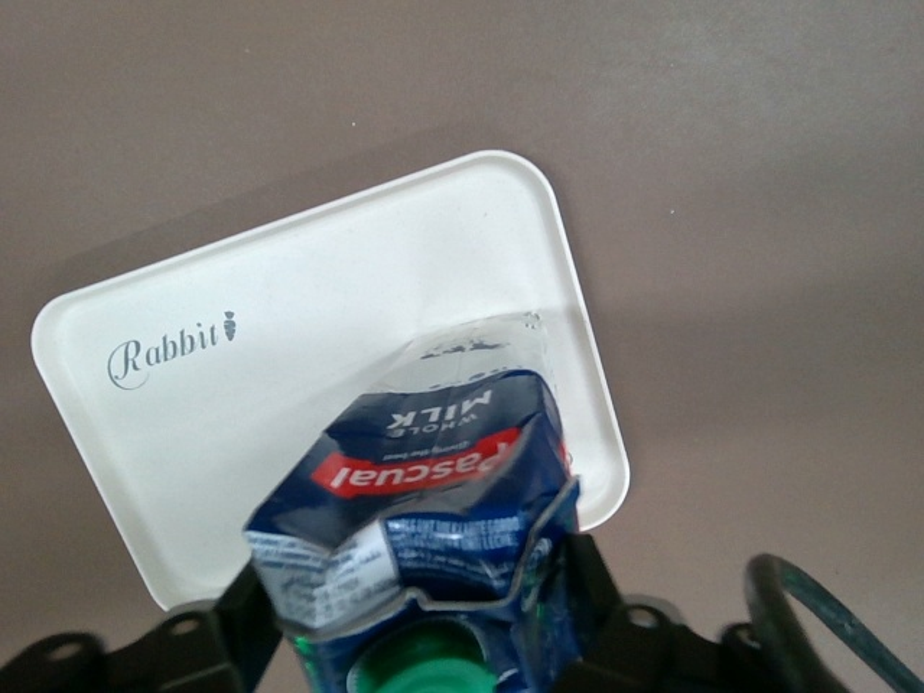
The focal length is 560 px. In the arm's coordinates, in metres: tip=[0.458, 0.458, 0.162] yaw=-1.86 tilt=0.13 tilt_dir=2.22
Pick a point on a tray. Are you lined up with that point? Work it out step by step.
Tray: pixel (289, 361)
Going straight down, the gripper lands at: (464, 392)
Offset right in the picture: about -0.099 m
Offset up in the picture: about 0.018 m
Picture right, in the arm's axes = (cos(yaw), sin(yaw)) = (cos(-1.86), sin(-1.86)) = (-0.285, -0.958)
Picture up, in the arm's axes = (-sin(yaw), cos(yaw)) = (0.958, -0.285)
Move = offset right * picture right + offset up * picture up = -0.099 * (-0.285, -0.958) + 0.018 * (0.958, -0.285) = (0.045, 0.090) m
New position = tip + move = (0.458, 0.458) + (0.045, 0.090) = (0.503, 0.548) m
Length of the move = sqrt(0.045^2 + 0.090^2) = 0.101 m
Lined up (within 0.02 m)? 0.101 >= 0.02, so no
